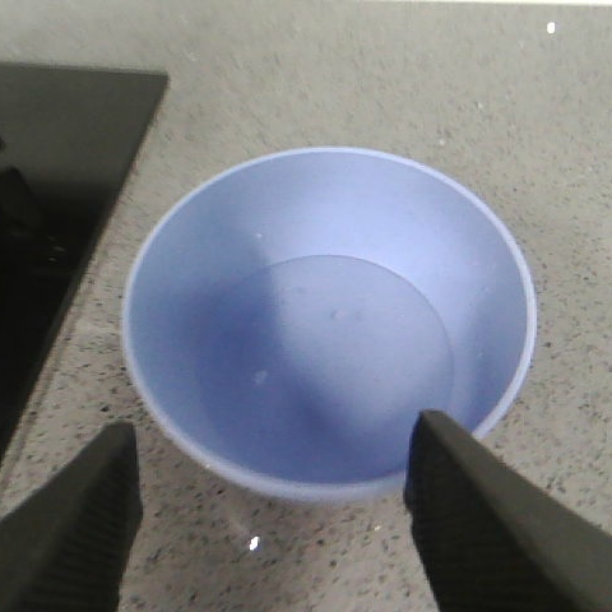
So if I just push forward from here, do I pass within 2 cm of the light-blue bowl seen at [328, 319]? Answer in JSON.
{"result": false}
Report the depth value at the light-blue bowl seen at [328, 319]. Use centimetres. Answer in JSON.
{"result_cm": 29.2}
